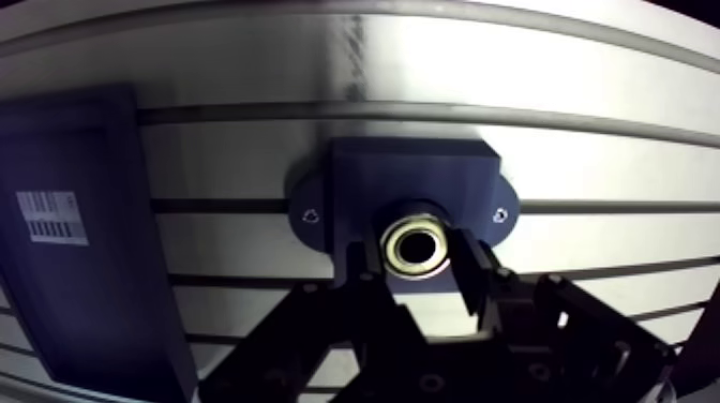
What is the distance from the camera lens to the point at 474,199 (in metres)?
0.180

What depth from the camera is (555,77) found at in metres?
0.178

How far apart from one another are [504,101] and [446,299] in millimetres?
122

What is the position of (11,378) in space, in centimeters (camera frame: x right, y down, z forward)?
(-35.0, 18.2, 29.7)

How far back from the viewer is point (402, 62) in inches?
6.95

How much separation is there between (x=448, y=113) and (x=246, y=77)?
9.7 centimetres

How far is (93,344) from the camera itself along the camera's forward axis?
25.0 centimetres

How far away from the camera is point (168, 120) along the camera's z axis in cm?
19.0

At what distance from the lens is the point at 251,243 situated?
22.0 cm

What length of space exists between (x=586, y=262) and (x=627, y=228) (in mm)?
36

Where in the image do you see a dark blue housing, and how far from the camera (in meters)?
(413, 177), 0.175 meters

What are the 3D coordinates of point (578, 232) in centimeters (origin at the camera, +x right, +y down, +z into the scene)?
(14.1, 1.6, 21.9)

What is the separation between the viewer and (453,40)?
0.172m

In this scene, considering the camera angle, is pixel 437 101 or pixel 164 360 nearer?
pixel 437 101

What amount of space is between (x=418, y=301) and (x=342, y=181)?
0.103 meters

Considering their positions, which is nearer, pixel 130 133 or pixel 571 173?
pixel 130 133

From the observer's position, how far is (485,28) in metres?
0.169

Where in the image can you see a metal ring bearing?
(420, 245)

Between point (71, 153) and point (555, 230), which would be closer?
point (71, 153)
